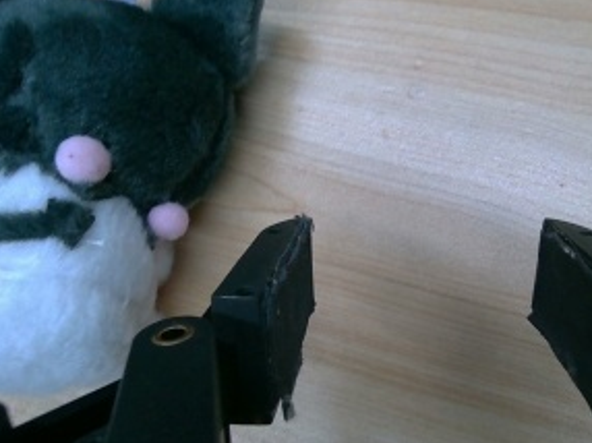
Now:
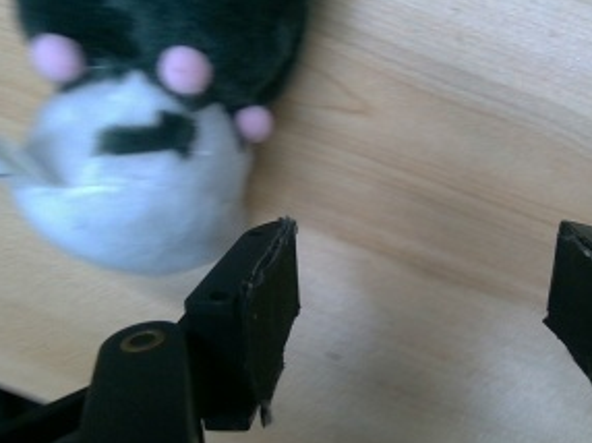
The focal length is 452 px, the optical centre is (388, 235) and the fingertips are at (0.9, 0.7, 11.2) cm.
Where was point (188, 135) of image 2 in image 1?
[78, 224]
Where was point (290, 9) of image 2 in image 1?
[205, 108]
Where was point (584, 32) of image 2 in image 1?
[504, 120]
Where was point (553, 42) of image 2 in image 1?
[476, 131]
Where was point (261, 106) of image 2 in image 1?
[177, 203]
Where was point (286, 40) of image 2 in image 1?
[202, 137]
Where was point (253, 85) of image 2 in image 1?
[166, 179]
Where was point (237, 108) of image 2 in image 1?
[149, 206]
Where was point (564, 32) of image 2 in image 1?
[485, 122]
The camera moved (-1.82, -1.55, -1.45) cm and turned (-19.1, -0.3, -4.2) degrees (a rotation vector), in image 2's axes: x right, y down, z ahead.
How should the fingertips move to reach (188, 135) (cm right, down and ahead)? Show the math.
In image 1: (78, 224)
Lens distortion: small
With the camera's turn undone = (78, 224) rotated by (19.1, 0.3, 4.2) degrees = (66, 41)
Disparity in x = 66 - 188 = -122 px
Pixels from centre = 66 - 388 = -322 px
Depth = (focal length * move right - pixels from centre * move ahead) / disparity = (452 * (-1.82) - (-322) * (-1.45)) / (-122) = (-822.64 - 466.9) / (-122) = -1289.54 / (-122) = 10.6 cm
Right of the camera = (x - centre x) * depth / focal length = (188 - 388) * 10.6 / 452 = -4.7 cm
Down from the camera = (y - centre y) * depth / focal length = (135 - 235) * 10.6 / 452 = -2.3 cm
Offset = (right, down, depth) - fingertips = (-4.7, -2.3, 10.6) - (0.9, 0.7, 11.2) = (-5.6, -3.0, -0.6) cm
Between the fingers? no
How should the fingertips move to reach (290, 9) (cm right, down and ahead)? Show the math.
In image 1: (205, 108)
Lens distortion: small
With the camera's turn undone = (205, 108) rotated by (19.1, 0.3, 4.2) degrees = (193, -95)
Disparity in y = -95 - 9 = -104 px
Pixels from centre = -95 - 235 = -330 px
Depth = (focal length * move down - pixels from centre * move ahead) / disparity = (452 * (-1.55) - (-330) * (-1.45)) / (-104) = (-700.6 - 478.5) / (-104) = -1179.1 / (-104) = 11.3 cm
Right of the camera = (x - centre x) * depth / focal length = (290 - 388) * 11.3 / 452 = -2.5 cm
Down from the camera = (y - centre y) * depth / focal length = (9 - 235) * 11.3 / 452 = -5.7 cm
Offset = (right, down, depth) - fingertips = (-2.5, -5.7, 11.3) - (0.9, 0.7, 11.2) = (-3.4, -6.4, 0.1) cm
Between the fingers? no
